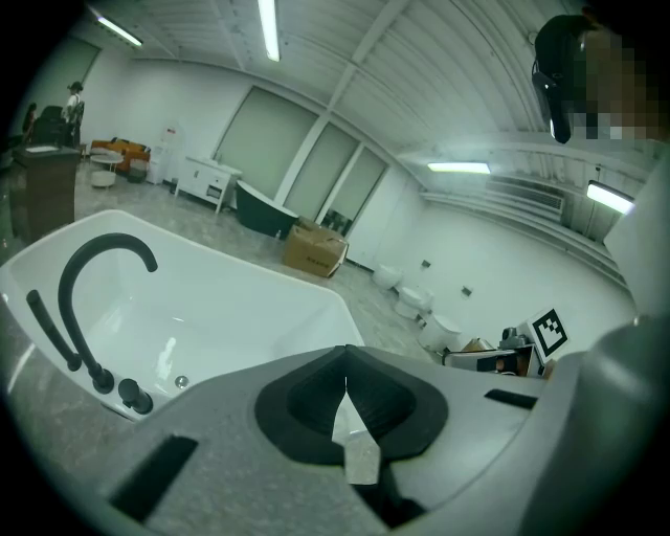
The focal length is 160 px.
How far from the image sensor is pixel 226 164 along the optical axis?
2.48m

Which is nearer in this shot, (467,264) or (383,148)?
(467,264)

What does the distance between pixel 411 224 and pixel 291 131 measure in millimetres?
3706

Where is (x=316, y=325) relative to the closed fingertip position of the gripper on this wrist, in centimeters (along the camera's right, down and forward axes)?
(-15.1, 28.8, 80.6)

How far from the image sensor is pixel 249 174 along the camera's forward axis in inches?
106.84

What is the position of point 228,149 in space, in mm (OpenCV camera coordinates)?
(-2259, -2417, 2359)

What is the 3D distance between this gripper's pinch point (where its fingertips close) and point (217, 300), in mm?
879

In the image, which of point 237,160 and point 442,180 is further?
point 442,180

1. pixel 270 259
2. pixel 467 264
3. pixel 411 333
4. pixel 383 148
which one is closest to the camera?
pixel 270 259

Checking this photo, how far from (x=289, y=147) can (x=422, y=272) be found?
156.70 inches

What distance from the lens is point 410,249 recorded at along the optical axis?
394.3cm

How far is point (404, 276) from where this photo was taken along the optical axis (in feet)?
12.38

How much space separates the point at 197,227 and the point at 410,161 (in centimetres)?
426.4

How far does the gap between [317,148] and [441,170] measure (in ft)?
8.19

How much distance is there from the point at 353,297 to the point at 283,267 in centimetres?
112.1

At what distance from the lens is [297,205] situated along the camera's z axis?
10.832 ft

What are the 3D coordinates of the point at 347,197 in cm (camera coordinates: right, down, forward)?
(15.4, -166.7, 352.6)

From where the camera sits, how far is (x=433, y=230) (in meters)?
3.51

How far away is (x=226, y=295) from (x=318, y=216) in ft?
10.01

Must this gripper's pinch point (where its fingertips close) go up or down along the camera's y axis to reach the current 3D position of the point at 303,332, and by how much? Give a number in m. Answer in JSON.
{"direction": "down", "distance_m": 0.340}

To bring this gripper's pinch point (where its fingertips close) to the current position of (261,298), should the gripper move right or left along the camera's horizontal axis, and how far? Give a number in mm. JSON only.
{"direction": "left", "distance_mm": 429}

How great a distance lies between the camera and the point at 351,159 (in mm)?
3108

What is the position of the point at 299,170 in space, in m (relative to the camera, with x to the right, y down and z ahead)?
(-0.843, -2.049, 2.940)

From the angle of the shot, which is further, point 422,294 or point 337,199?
point 337,199

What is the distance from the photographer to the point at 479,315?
2.08 metres

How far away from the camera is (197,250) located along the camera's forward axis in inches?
23.18

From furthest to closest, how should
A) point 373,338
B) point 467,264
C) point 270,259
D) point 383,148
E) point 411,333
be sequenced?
point 383,148 > point 467,264 > point 411,333 > point 270,259 > point 373,338
